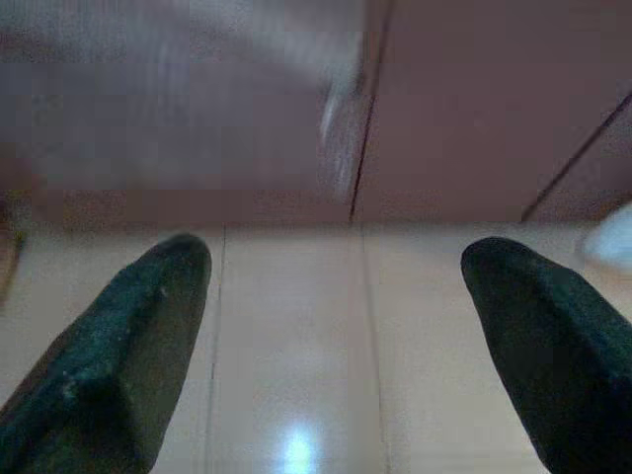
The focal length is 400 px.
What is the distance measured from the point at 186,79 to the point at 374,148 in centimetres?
28.0

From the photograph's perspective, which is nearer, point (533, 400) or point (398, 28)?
point (533, 400)

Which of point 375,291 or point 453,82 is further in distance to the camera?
point 375,291

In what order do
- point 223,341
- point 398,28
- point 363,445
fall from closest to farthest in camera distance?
point 398,28
point 363,445
point 223,341

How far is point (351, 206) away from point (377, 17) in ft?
1.282

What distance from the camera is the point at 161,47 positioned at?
0.429 m

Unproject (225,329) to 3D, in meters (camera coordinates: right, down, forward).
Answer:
(-0.170, 0.181, 0.736)

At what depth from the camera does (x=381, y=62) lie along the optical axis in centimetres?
46.3

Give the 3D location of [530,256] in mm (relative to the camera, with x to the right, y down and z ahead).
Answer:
(44, 5, 81)

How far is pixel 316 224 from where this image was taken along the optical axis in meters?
0.823

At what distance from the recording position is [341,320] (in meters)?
0.752

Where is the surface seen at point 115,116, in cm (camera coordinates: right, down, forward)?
(-26.8, -15.5, 52.3)

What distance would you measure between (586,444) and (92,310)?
0.081 m

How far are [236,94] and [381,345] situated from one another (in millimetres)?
503

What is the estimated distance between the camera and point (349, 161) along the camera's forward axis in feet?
1.949

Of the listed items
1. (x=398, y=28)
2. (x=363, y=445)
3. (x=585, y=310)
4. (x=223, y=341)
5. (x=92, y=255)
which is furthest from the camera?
(x=92, y=255)

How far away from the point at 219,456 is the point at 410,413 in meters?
0.323

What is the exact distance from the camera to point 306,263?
0.810 m

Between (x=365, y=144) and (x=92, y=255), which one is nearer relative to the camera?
(x=365, y=144)

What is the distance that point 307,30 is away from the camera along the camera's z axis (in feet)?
1.153

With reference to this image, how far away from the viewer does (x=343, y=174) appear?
639mm

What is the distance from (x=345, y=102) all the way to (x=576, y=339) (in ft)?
1.447

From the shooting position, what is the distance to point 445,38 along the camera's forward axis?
0.437 metres
